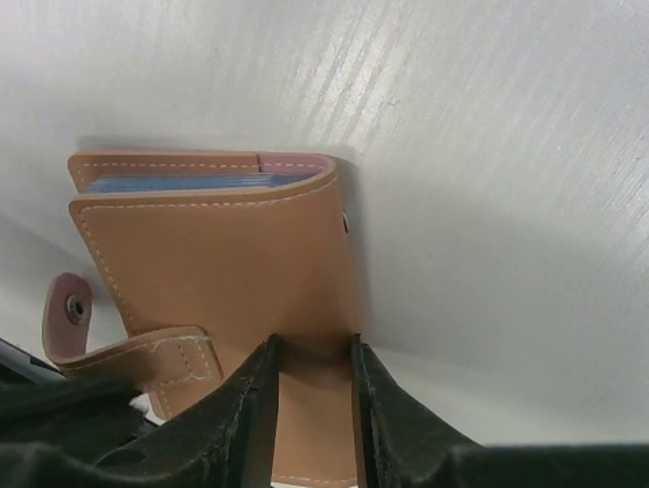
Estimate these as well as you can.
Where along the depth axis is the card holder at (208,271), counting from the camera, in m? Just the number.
0.137

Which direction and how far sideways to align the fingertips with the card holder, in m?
0.027 to the left

